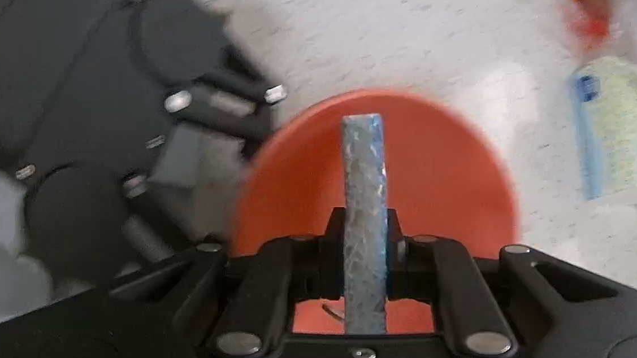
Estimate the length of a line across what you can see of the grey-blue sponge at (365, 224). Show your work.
Actual size ≈ 1.0 cm
Opposite edges: (344, 224), (387, 224)
Size in the image = 387 − 344 = 43 px
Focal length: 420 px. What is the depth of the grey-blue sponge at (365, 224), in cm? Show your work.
Distance = focal length × actual size ÷ size in the image = 420 × 1.0 ÷ 43 = 9.8 cm
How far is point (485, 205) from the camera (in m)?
0.21
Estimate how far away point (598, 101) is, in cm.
34.9
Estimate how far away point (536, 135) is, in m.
0.33
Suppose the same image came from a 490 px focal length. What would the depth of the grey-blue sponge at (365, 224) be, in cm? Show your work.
Distance = focal length × actual size ÷ size in the image = 490 × 1.0 ÷ 43 = 11.4 cm
